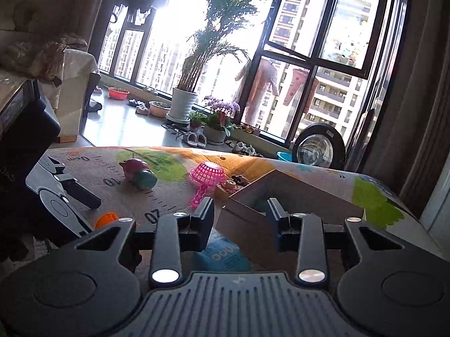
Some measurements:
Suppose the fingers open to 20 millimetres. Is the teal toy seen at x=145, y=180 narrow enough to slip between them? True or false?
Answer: False.
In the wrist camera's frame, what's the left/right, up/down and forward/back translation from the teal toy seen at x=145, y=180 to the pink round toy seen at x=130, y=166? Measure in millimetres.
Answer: left by 25; up by 21; back by 2
